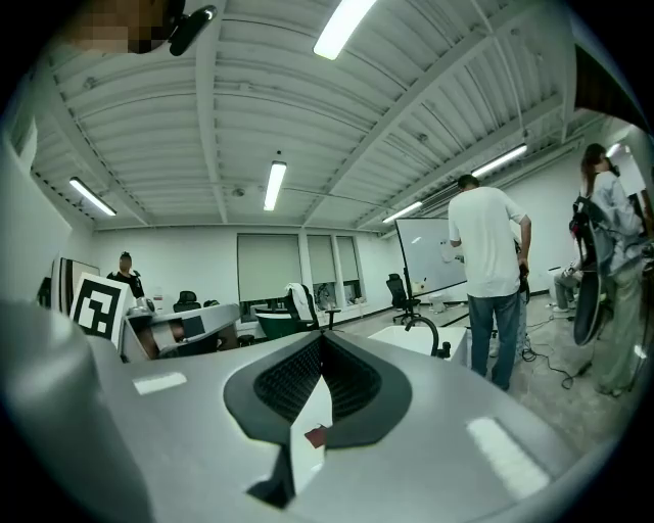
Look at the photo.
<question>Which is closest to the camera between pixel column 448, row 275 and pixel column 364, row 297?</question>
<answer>pixel column 448, row 275</answer>
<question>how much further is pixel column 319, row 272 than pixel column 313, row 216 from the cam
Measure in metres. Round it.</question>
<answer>about 0.6 m</answer>
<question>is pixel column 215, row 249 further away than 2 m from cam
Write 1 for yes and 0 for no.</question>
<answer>1</answer>
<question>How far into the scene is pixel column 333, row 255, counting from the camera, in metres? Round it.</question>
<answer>about 4.2 m</answer>
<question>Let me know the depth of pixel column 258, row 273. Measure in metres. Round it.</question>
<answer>about 3.3 m</answer>
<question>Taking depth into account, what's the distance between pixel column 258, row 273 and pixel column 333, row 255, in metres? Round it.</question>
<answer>about 2.0 m</answer>
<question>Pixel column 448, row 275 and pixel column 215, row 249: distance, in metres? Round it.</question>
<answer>about 4.1 m</answer>
